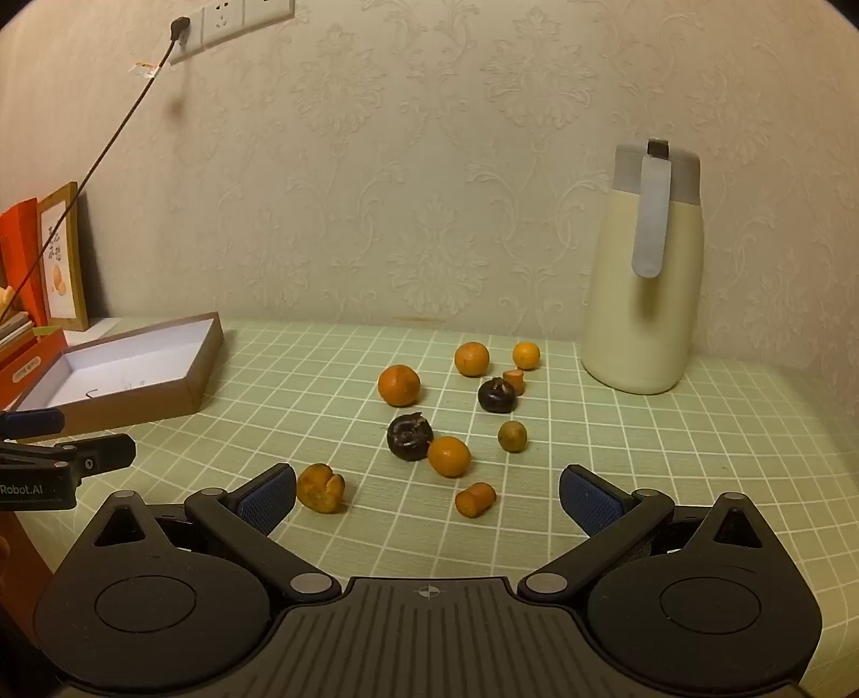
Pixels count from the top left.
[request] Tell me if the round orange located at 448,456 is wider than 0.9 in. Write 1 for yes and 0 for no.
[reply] 1
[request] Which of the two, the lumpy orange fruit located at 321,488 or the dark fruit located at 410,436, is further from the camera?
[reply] the dark fruit
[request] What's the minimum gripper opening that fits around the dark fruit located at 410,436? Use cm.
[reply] 4.0 cm
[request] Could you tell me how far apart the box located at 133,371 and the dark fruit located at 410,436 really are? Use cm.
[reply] 44.8 cm
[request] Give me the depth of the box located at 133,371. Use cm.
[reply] 47.2 cm
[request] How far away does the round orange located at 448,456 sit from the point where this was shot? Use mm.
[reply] 303 mm
